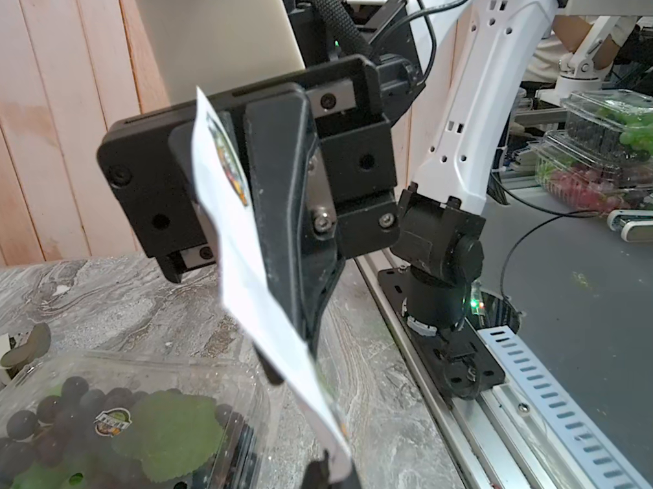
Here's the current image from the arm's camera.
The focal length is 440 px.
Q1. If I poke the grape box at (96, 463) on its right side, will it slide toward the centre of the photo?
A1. no

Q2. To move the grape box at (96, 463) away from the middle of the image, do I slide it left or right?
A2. left

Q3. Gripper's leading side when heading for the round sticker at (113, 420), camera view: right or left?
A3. left

